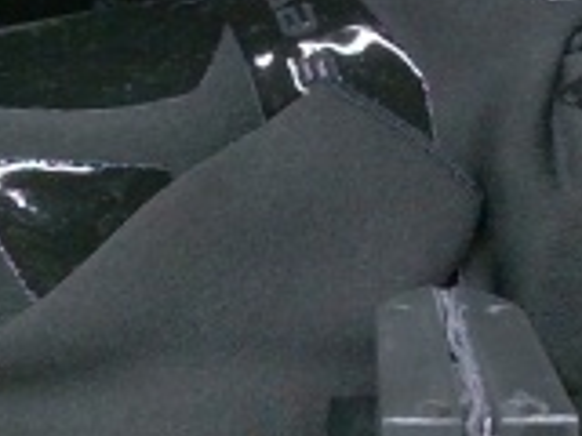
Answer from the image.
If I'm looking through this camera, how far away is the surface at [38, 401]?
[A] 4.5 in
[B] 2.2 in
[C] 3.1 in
[A]
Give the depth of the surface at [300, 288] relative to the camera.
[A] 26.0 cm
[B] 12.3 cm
[B]
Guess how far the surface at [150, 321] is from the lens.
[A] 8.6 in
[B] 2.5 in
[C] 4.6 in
[C]
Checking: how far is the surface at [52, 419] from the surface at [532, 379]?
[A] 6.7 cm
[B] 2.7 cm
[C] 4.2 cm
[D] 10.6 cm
[A]
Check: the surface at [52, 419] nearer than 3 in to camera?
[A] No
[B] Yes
[A]
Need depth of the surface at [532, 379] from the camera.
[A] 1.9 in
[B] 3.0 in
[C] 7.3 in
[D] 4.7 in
[B]
